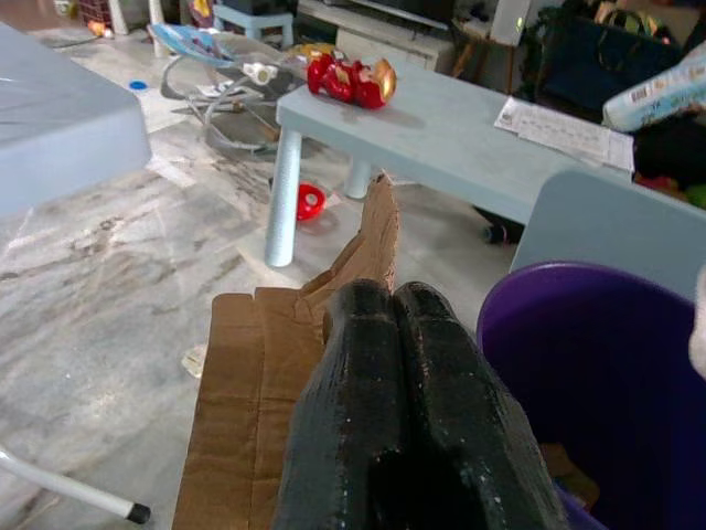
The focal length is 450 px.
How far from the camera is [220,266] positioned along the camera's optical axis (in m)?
1.207

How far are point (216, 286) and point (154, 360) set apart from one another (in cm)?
24.9

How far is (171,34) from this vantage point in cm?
149.1

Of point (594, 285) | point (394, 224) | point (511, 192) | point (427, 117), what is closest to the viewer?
point (394, 224)

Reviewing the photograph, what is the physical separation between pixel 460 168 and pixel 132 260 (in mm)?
872

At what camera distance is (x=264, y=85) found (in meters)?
1.568

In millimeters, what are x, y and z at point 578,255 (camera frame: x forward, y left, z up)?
(554, -275, 10)

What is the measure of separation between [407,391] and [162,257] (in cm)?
125.4

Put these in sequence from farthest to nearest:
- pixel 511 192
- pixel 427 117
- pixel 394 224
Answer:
pixel 427 117 > pixel 511 192 > pixel 394 224

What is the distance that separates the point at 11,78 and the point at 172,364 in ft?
2.553

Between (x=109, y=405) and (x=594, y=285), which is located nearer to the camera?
(x=594, y=285)

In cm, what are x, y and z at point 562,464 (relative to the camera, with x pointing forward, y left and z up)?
(55.7, -25.6, -25.1)

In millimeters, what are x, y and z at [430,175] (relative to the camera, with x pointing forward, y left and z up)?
(841, -138, 167)

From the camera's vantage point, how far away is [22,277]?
1081mm

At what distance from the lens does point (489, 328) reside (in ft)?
1.420

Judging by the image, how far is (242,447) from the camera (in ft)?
0.386

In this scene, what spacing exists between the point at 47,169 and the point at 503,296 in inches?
14.55

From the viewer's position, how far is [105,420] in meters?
0.873

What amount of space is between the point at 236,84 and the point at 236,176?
0.328 metres

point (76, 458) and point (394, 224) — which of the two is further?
point (76, 458)

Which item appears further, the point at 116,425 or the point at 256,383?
the point at 116,425

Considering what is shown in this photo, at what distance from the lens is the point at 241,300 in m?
0.181

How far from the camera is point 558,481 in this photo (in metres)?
0.551
